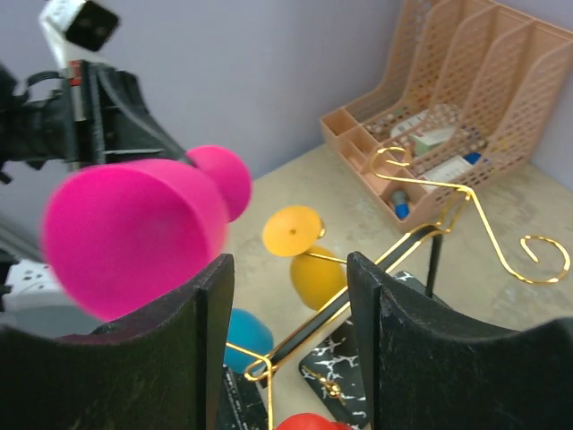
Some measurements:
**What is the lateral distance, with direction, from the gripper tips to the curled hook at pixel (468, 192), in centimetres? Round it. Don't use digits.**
twenty centimetres to the right

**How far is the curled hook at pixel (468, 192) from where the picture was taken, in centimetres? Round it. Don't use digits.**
forty centimetres

